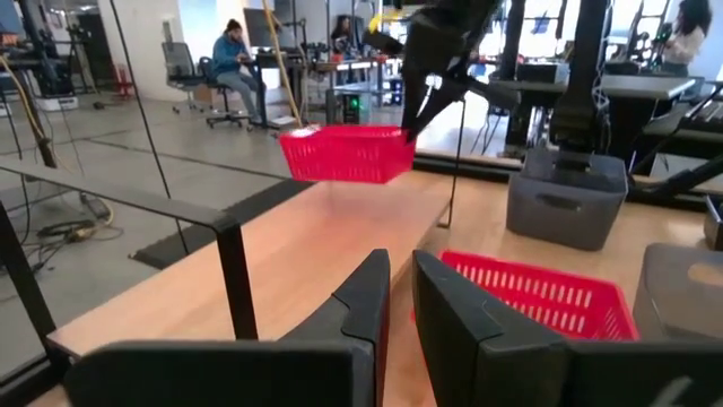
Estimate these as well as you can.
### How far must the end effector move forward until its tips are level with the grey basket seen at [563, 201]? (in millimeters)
around 348 mm

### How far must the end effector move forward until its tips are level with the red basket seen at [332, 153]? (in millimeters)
around 342 mm

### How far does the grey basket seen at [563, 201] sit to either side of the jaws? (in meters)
0.245 m to the right

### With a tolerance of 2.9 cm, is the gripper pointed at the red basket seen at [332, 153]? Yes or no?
no

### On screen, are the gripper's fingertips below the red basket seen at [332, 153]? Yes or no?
yes

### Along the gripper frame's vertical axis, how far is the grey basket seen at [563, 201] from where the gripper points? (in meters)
0.098 m down

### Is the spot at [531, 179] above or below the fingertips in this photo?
above

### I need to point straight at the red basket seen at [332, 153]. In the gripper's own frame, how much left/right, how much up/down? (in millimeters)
50 mm to the left, then 34 mm down

